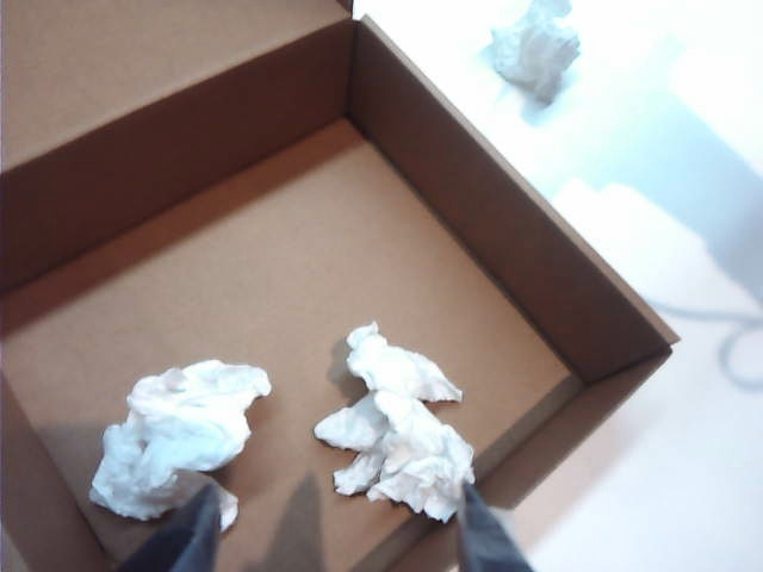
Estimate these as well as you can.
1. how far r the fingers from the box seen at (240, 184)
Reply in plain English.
The gap is 19.7 cm.
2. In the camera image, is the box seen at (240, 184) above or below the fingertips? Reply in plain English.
In the camera image, the box seen at (240, 184) is above the fingertips.
